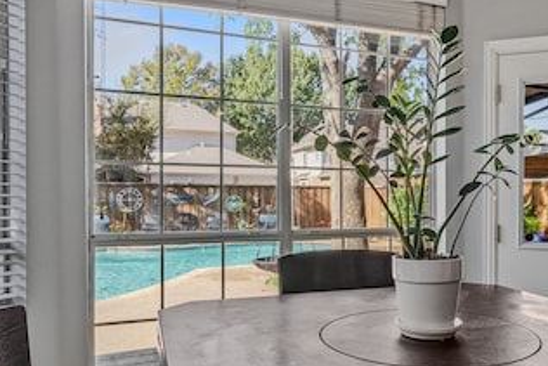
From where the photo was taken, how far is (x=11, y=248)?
7.44 ft

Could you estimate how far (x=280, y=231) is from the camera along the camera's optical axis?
280 cm

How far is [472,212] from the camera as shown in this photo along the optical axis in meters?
3.03

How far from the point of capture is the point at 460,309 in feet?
5.17

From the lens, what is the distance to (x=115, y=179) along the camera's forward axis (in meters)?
2.55

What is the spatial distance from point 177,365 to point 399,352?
44 cm

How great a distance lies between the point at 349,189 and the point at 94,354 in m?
1.37

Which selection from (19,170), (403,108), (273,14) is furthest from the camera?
(273,14)

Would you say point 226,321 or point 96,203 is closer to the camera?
point 226,321

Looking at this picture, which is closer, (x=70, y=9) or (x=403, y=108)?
(x=403, y=108)

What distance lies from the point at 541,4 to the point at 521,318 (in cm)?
204

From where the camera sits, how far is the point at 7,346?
3.94 feet

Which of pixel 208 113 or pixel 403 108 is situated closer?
pixel 403 108

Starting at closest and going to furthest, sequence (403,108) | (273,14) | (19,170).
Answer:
(403,108), (19,170), (273,14)

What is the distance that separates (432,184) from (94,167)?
1.67 metres

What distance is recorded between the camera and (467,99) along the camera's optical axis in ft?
9.97

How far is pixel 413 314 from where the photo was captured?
4.16 feet

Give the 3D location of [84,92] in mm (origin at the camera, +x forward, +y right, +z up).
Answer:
(2446, -731, 353)

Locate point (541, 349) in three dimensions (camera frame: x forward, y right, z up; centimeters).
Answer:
(115, 56, -35)

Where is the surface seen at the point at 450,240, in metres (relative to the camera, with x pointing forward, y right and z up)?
(3.01, 0.94, -0.31)

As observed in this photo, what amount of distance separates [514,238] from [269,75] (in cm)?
151

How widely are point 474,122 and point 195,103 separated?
4.83ft

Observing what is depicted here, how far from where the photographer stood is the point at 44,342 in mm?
2348
